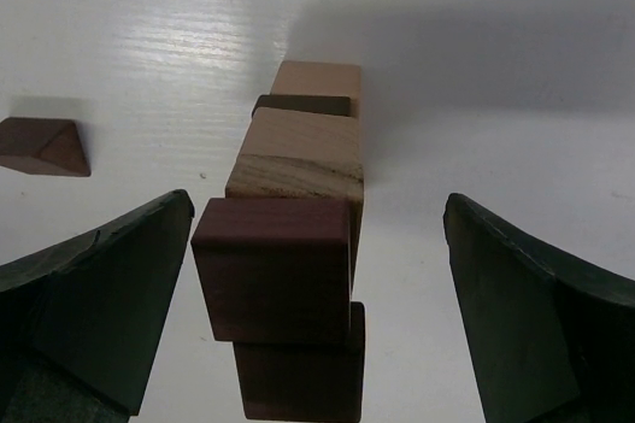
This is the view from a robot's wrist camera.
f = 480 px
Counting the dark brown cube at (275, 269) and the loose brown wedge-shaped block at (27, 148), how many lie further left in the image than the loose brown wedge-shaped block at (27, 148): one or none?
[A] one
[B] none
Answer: B
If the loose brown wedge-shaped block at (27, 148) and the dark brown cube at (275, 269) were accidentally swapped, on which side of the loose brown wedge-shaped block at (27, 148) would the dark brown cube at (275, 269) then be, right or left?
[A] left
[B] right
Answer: A
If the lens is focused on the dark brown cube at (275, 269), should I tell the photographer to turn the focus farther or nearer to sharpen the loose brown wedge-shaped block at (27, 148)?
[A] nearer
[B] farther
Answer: B
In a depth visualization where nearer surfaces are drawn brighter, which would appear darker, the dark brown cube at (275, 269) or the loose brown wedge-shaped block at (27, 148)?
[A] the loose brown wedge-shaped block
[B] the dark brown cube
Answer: A
